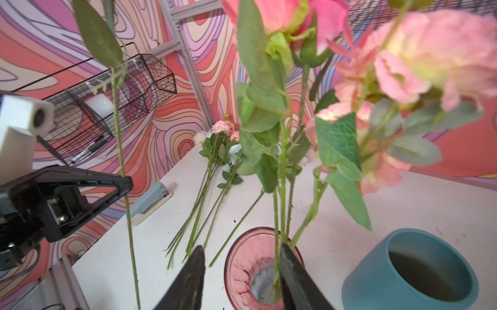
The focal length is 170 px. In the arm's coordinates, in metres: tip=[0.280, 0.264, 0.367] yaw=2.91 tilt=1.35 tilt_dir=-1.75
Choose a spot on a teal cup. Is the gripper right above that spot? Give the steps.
Teal cup: pixel (371, 274)
Going straight down, the gripper lands: below the image
Gap right in the image ≈ 0.130 m
Gap up in the image ≈ 0.041 m
Image right, in the arm's axes = (cos(yaw), sin(yaw)) = (cos(2.91), sin(2.91)) = (-0.973, 0.230)
Image up, in the arm's axes = (-sin(yaw), cos(yaw)) = (-0.230, -0.973)
Move = gap right * image right + gap up * image up = 0.130 * (-0.973, 0.230) + 0.041 * (-0.230, -0.973) = (-0.136, -0.010) m
New position = tip + move = (0.280, 0.264) + (-0.136, -0.010) = (0.144, 0.254) m
Length of the move = sqrt((-0.136)^2 + (-0.010)^2) = 0.136 m
Lined up (within 0.02 m)? 0.136 >= 0.02, so no
